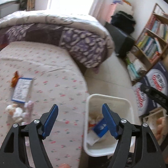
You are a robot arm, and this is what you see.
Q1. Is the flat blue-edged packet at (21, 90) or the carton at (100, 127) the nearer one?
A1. flat blue-edged packet

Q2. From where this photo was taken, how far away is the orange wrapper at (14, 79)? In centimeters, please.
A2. 20

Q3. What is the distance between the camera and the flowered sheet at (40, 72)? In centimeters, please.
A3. 27

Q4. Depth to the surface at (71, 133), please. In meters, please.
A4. 0.19

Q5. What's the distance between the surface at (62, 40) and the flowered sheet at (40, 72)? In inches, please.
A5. 10

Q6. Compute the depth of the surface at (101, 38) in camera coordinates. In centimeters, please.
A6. 45

